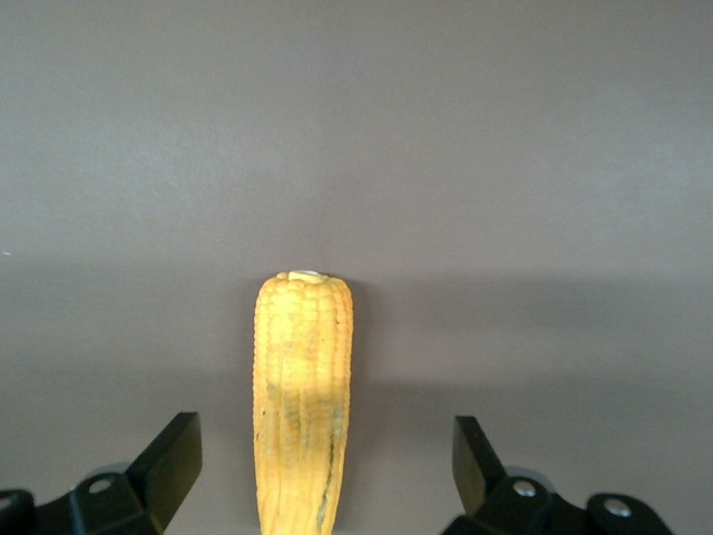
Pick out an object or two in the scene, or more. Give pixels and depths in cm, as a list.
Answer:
- corn (301, 391): 20.7 cm

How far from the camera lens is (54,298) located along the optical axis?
25.1 cm

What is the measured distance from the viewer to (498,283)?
0.241 metres

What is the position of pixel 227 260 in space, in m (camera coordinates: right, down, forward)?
(-0.075, -0.005, 0.245)

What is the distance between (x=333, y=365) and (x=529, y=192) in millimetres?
140

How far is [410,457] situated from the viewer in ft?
0.832

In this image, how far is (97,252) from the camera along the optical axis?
247 mm

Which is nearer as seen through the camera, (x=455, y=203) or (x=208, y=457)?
(x=455, y=203)

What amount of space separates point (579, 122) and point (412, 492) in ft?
0.757

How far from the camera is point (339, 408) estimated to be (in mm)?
215

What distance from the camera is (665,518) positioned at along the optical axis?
252mm

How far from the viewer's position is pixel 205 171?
24.0 centimetres

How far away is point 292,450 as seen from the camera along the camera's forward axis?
0.210 m

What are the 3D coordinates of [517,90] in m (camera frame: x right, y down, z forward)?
(0.085, -0.096, 0.230)

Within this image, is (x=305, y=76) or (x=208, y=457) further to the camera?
(x=208, y=457)

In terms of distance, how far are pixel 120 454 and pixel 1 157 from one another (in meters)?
0.186

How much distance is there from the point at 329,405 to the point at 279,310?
5.2 centimetres
